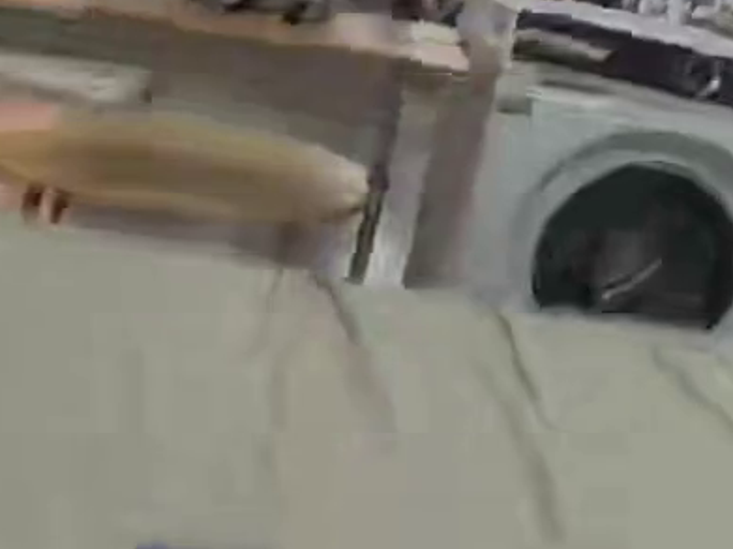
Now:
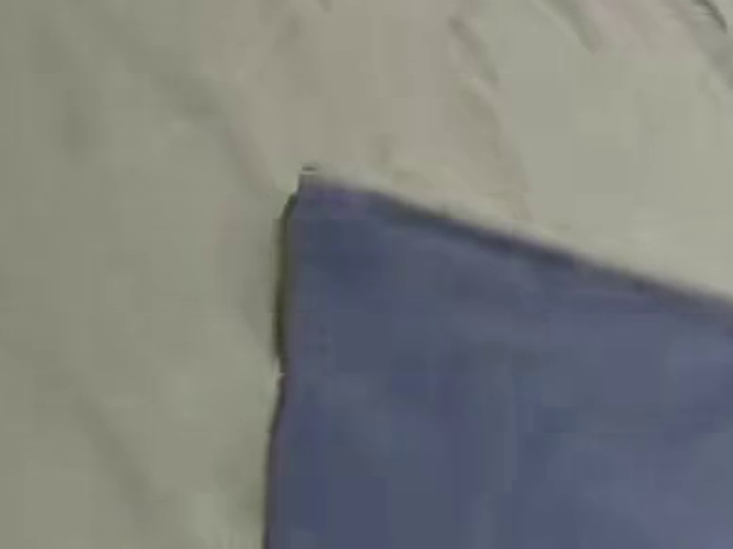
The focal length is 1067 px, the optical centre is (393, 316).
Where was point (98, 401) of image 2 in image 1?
out of view
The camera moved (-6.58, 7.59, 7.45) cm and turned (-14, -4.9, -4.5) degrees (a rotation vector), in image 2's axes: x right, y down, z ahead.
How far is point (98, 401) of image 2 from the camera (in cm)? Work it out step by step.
In image 1: out of view, so can't triangulate
Depth ≈ 29.3 cm
